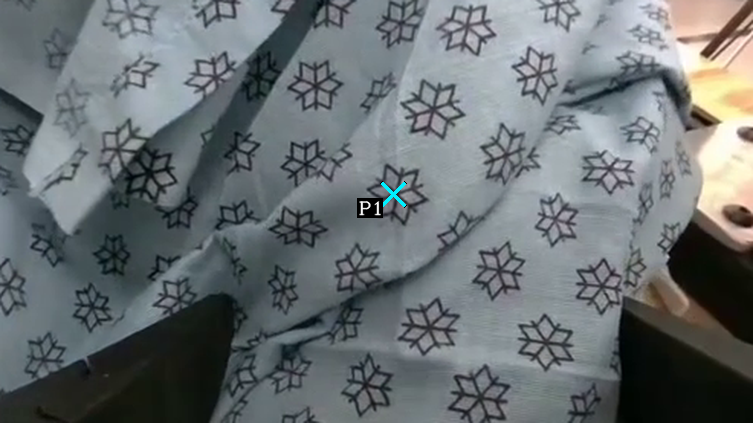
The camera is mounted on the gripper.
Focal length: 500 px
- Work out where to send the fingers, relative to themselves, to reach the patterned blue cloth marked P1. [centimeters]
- Left: 0.7 cm, up: 3.1 cm and back: 0.3 cm.
